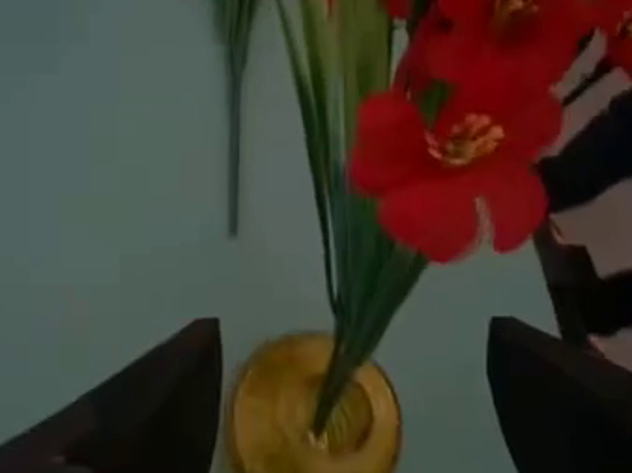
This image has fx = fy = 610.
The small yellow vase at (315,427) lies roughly 113 millimetres from the fingertips.
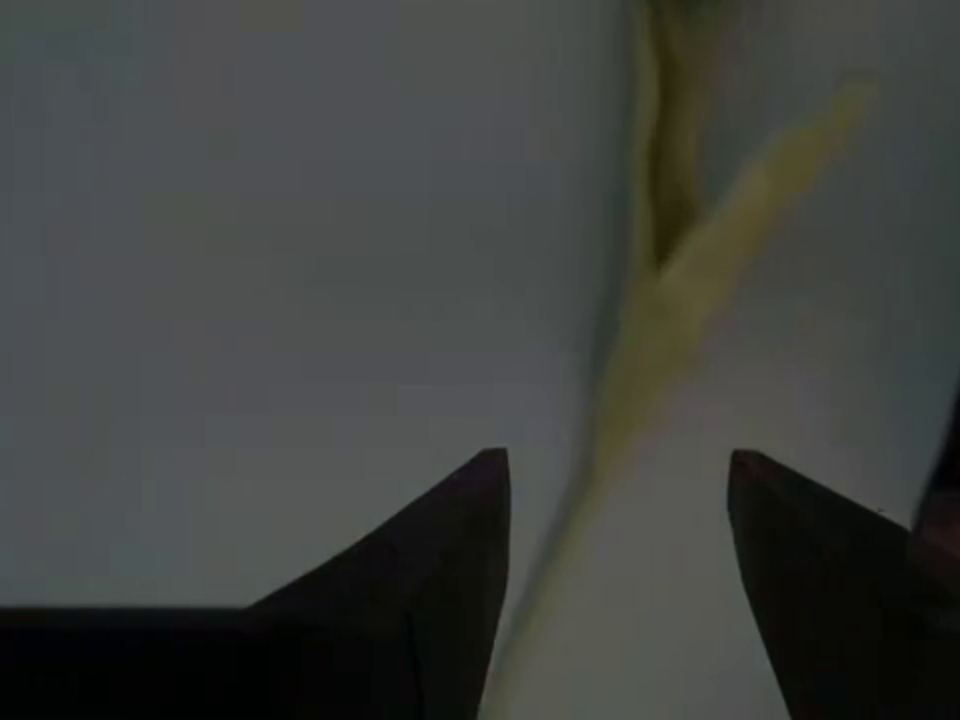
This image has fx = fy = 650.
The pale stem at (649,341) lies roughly 52 millimetres from the fingertips.
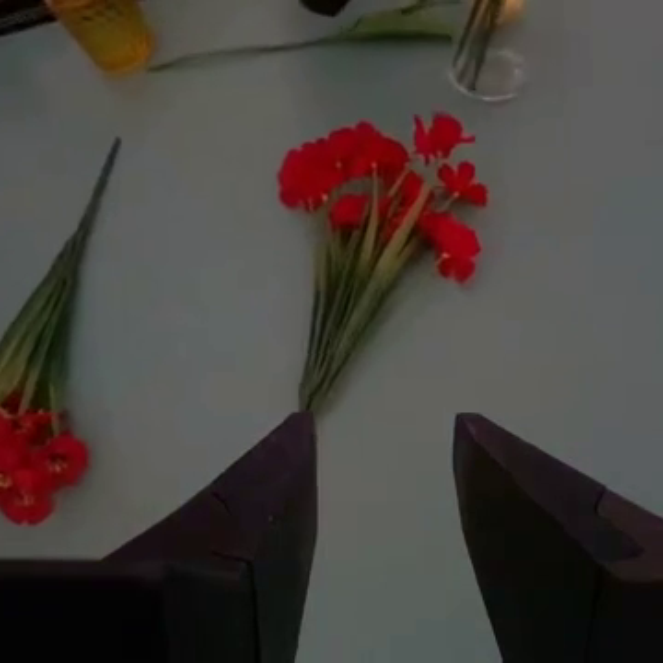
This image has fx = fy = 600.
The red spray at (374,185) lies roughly 270 millimetres from the fingertips.
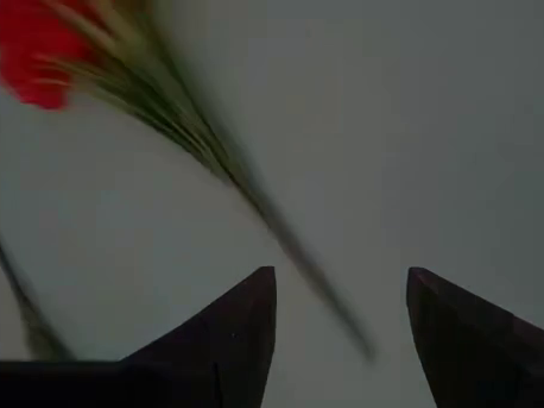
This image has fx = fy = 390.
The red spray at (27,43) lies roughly 238 millimetres from the fingertips.
